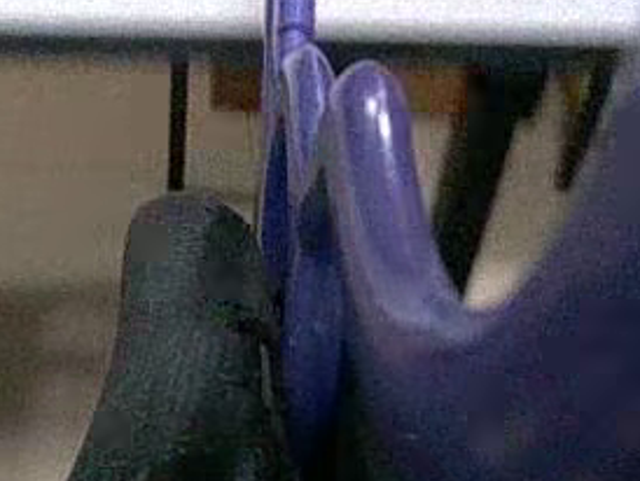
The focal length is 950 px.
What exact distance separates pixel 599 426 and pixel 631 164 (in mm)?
15

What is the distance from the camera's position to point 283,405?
0.072 m

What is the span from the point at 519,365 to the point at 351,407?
0.57 inches

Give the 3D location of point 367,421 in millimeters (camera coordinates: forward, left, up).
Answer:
(70, -3, -13)

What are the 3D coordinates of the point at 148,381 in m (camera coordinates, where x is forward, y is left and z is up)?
(0.067, 0.012, -0.010)

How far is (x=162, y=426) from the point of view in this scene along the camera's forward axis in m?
0.064

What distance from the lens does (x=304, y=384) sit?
7.4 centimetres

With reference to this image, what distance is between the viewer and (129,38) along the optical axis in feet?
1.212

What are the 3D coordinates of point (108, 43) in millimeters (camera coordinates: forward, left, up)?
(368, 85, 79)

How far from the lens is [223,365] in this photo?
68 millimetres

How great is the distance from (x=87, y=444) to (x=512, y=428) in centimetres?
2.9

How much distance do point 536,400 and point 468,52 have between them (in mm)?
360

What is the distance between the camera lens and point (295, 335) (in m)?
0.076

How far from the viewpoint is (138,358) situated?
70mm

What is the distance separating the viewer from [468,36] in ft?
1.324

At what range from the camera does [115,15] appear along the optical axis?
374 millimetres
